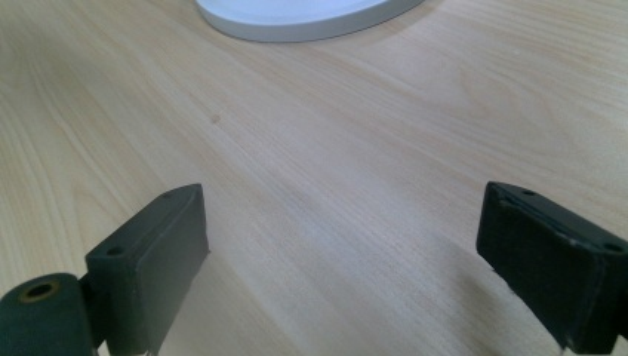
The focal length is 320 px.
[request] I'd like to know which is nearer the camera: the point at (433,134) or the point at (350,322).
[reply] the point at (350,322)
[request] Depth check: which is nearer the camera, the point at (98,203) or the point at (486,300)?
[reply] the point at (486,300)
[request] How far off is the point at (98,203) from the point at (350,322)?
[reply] 0.139 metres
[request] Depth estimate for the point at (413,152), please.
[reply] 0.142 metres
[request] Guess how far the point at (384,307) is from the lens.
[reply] 0.112 metres
